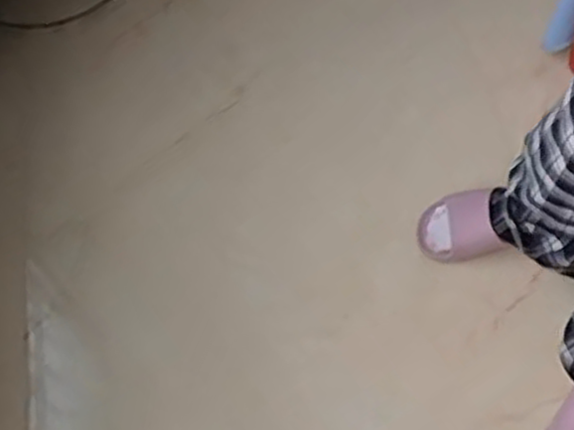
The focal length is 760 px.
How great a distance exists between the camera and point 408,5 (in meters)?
1.482

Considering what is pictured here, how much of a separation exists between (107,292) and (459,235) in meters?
0.521

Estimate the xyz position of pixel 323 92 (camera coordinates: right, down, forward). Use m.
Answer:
(0.065, -0.217, 1.334)

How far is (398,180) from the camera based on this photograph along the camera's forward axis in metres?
1.284

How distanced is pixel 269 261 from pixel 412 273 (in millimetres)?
224

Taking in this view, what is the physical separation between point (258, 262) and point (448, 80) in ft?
1.578

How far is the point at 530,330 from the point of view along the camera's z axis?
1.077 meters

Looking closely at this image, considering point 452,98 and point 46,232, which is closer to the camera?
point 46,232

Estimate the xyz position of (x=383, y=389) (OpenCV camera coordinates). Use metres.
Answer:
(0.137, 0.240, 1.086)

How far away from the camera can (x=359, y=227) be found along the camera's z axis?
1.241 metres

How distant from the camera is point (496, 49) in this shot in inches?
53.94

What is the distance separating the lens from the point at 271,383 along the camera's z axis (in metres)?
1.127

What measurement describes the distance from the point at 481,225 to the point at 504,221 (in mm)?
49

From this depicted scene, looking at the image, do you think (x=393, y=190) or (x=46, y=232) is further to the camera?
(x=393, y=190)

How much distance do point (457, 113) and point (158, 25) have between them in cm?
57.8

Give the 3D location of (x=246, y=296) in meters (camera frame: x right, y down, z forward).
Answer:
(-0.059, 0.121, 1.185)

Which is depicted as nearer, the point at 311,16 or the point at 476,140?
the point at 476,140

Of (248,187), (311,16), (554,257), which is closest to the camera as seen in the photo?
(554,257)

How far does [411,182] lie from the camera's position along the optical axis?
1.271 metres

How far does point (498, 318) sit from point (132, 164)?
608mm

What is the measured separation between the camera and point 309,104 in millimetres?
1326

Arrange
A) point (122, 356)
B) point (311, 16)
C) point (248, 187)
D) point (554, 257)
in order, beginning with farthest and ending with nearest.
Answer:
point (311, 16) → point (248, 187) → point (122, 356) → point (554, 257)

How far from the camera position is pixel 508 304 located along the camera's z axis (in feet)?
3.623
